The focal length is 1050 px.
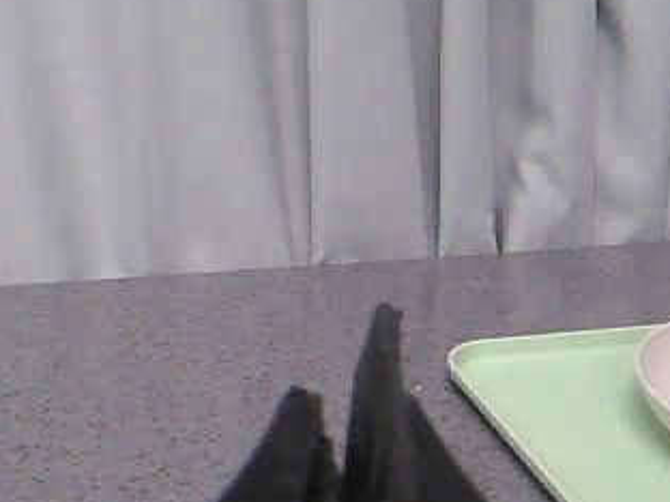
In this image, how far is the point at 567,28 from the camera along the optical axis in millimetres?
835

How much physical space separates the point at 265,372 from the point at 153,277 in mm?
189

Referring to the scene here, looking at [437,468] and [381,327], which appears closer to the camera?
[437,468]

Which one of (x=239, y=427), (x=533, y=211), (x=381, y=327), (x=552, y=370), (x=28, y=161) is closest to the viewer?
(x=381, y=327)

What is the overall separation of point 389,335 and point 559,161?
763mm

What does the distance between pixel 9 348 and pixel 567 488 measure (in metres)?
0.367

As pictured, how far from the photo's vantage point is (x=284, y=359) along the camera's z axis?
673 millimetres

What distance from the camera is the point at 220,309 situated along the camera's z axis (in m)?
0.750

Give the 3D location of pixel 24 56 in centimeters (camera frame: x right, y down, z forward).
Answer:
(-21.8, -13.7, 74.5)

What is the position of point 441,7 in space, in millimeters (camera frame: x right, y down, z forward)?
(82, -188, 808)

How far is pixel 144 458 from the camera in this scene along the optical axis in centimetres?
55.7

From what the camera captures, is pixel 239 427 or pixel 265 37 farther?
pixel 265 37

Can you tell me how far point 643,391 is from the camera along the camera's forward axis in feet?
1.871

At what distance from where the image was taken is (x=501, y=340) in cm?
67.1

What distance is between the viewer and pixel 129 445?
0.568m

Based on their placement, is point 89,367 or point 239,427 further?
point 89,367

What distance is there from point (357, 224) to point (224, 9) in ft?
0.652

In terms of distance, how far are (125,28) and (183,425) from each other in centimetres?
31.0

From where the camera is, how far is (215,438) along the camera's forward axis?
1.885 feet

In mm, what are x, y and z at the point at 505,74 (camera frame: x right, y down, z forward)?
(139, -144, 852)

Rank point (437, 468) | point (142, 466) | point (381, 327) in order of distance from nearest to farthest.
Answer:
point (437, 468) → point (381, 327) → point (142, 466)

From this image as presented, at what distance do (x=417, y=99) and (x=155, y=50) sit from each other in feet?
0.680

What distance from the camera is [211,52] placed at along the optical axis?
2.530 ft
